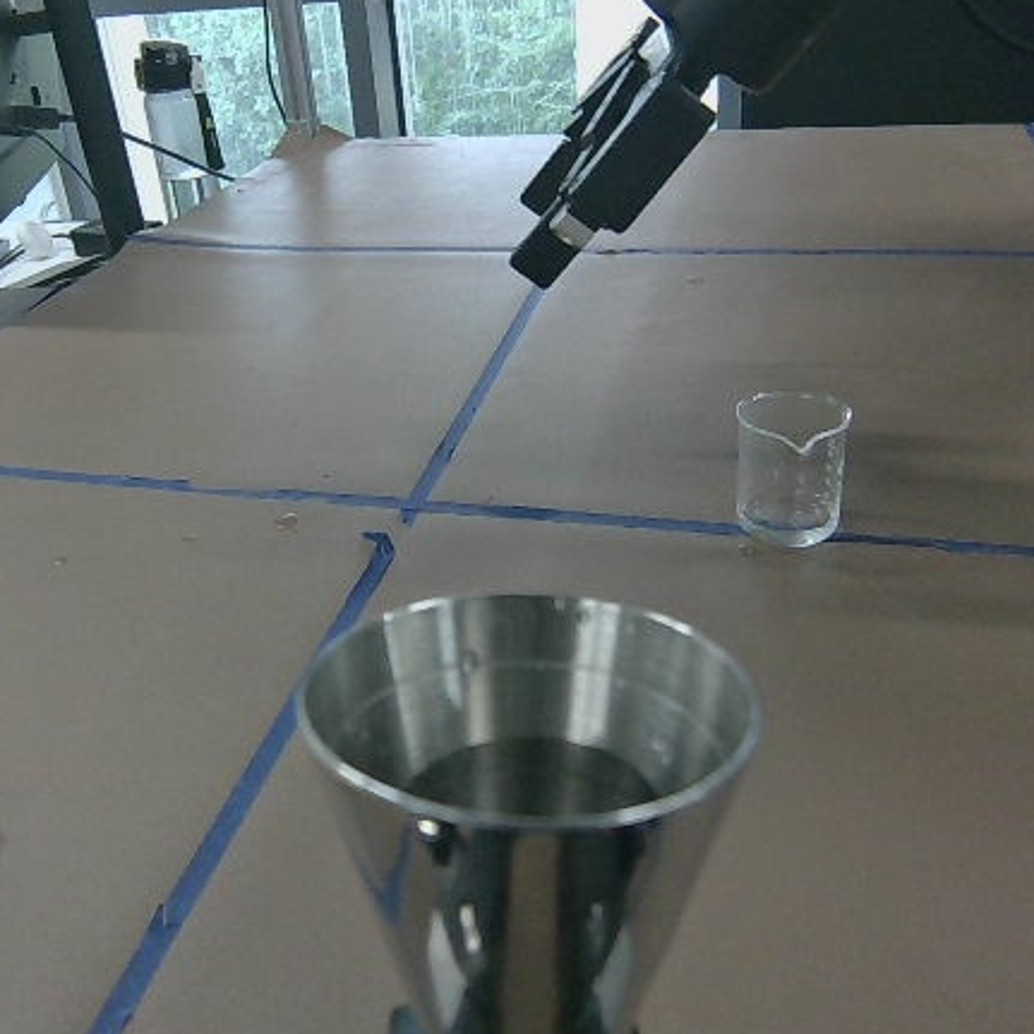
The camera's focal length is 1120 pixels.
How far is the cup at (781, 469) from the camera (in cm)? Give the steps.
Actual size ≈ 4.5 cm
Opposite edges: (737, 469), (843, 469)
Size in pixels = 843 − 737 = 106 px
Distance = focal length × actual size ÷ size in pixels = 1120 × 4.5 ÷ 106 = 47.5 cm
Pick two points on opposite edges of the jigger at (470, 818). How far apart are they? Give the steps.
Actual size ≈ 5.9 cm
Opposite edges: (337, 818), (718, 818)
Size in pixels = 718 − 337 = 381 px
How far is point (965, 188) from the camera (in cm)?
95.4
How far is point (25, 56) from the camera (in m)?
1.067
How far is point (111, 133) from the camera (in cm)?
107.4
